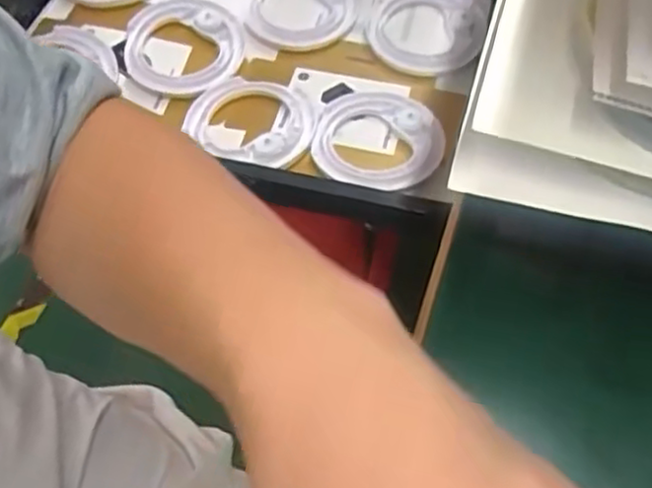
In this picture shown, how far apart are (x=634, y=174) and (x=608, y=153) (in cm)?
1.3

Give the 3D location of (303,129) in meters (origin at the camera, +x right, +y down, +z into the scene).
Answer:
(-0.023, -0.118, 0.711)

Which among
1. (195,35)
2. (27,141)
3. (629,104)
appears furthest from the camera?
(195,35)

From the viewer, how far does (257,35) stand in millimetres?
783

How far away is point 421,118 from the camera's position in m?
0.710

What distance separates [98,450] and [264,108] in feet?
1.363

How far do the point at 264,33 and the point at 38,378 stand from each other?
0.461 meters

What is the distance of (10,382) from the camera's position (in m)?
0.474

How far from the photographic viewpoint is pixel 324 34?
0.781m

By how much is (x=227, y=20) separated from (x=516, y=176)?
581mm

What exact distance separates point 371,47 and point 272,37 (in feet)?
0.369

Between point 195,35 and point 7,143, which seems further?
point 195,35

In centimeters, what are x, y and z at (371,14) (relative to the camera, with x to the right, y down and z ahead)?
(5.3, -26.6, 79.4)

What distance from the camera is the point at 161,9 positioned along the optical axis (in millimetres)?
790

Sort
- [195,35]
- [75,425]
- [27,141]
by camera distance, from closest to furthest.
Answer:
[27,141], [75,425], [195,35]

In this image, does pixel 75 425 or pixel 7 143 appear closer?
pixel 7 143

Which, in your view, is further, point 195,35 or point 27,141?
point 195,35

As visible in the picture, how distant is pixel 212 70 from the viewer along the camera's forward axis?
763 mm

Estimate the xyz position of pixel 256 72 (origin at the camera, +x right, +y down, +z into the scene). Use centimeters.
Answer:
(-7.7, -19.2, 77.4)

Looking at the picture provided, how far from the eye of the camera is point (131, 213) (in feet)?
0.834

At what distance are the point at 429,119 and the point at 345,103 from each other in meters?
0.093

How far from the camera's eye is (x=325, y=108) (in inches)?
29.15

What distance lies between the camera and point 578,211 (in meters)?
0.277
